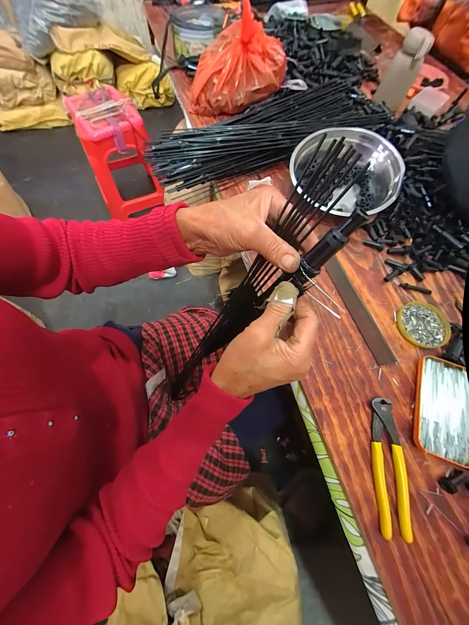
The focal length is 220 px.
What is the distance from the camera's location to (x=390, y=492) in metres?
0.311

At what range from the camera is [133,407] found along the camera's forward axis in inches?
14.28

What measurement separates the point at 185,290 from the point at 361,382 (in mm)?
1038

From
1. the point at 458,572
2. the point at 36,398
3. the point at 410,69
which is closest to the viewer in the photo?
the point at 36,398

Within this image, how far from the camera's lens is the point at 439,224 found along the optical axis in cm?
47.6

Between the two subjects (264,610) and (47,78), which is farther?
(47,78)

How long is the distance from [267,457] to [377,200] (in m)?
1.003

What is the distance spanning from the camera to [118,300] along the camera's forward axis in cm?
120.4

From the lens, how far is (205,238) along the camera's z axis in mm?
236

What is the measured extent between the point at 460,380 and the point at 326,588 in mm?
751

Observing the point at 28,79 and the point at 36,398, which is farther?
the point at 28,79

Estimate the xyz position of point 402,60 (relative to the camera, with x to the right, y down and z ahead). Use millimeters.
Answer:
(434, -650, 580)

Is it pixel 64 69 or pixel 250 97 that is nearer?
pixel 250 97

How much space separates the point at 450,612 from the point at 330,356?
0.317 m

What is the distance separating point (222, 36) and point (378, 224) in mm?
671

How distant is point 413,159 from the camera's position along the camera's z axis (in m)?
0.536

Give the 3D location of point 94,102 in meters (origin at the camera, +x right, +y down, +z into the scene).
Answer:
(-0.676, -1.012, 1.084)

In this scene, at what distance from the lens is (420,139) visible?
567mm

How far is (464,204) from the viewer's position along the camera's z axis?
1.523ft

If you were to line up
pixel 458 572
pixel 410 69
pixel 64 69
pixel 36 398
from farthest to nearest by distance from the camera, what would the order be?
pixel 64 69 → pixel 410 69 → pixel 458 572 → pixel 36 398

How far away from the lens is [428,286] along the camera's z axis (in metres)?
0.438

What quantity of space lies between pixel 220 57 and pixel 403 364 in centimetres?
85.2

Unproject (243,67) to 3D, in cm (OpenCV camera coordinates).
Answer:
(2.4, -64.0, 58.6)
